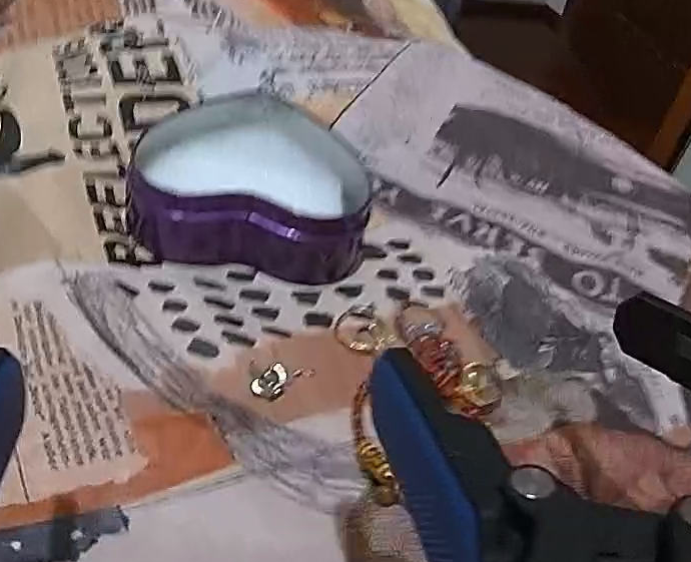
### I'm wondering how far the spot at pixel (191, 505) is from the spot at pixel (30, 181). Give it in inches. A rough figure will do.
roughly 6 in

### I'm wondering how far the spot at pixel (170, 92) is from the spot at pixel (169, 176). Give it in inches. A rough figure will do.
roughly 4 in

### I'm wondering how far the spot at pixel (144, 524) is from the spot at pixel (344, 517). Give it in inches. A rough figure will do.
roughly 2 in

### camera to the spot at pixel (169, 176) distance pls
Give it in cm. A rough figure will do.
That's 24 cm.

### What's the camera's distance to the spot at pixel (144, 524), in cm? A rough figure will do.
I'd say 15 cm.

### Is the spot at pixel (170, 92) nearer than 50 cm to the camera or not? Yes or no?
Yes.

